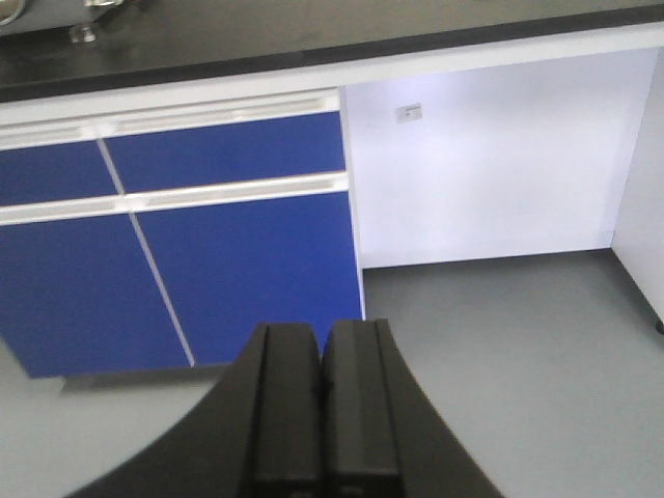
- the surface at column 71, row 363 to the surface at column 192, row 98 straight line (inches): 28.9
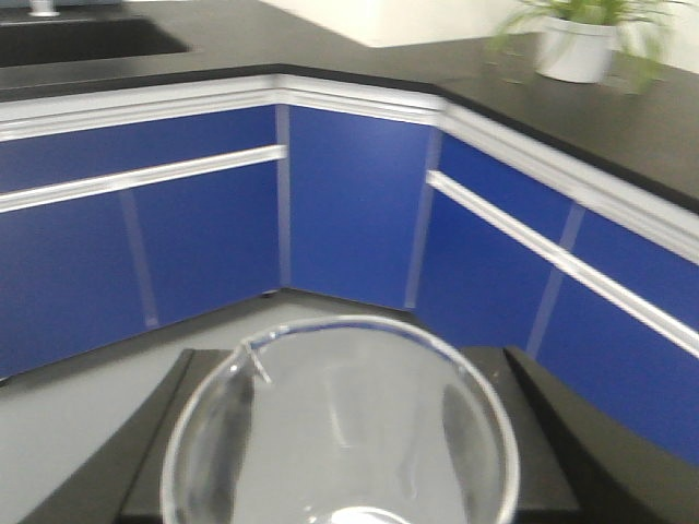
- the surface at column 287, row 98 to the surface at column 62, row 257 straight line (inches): 24.6
